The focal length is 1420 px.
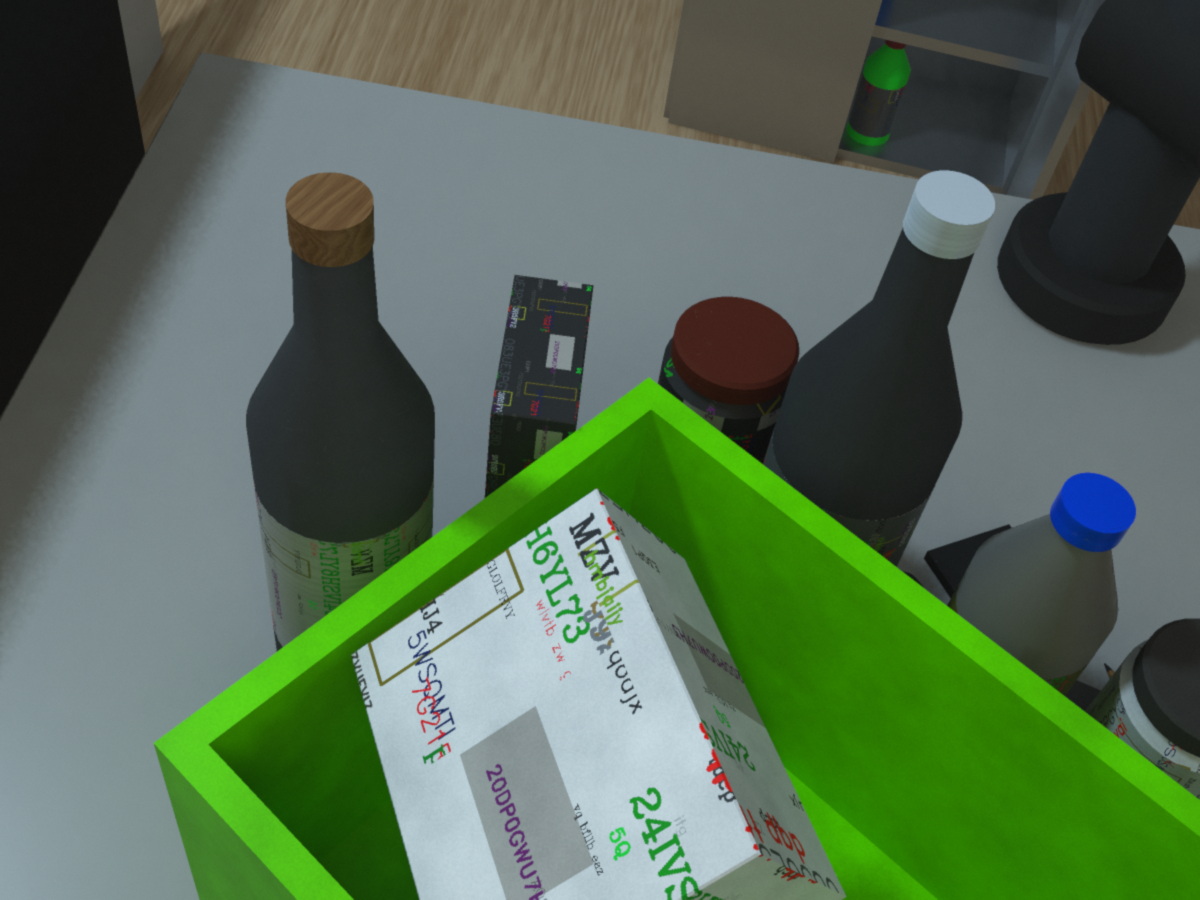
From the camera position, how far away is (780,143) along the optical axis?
2113 mm

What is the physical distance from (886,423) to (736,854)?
0.715 ft

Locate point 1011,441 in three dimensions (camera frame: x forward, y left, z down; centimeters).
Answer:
(86.2, -24.9, -0.5)

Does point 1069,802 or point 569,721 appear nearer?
point 569,721

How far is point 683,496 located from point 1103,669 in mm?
283

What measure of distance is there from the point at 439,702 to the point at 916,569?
37.2 cm

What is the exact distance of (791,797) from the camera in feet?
1.614

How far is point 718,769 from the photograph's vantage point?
441 millimetres

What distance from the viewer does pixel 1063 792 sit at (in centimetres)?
56.0

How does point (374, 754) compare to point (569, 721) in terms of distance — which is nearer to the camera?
point (569, 721)

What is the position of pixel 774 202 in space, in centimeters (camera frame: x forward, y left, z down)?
(97.8, -12.0, -17.0)

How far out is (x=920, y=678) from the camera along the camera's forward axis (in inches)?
23.09

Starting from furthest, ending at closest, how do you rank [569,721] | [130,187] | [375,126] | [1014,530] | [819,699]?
1. [375,126]
2. [130,187]
3. [819,699]
4. [1014,530]
5. [569,721]

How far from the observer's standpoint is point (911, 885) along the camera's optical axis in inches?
26.46

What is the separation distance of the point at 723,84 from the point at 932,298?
158.6 centimetres

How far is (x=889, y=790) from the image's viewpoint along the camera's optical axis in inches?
25.52

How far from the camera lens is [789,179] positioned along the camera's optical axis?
3.264 feet
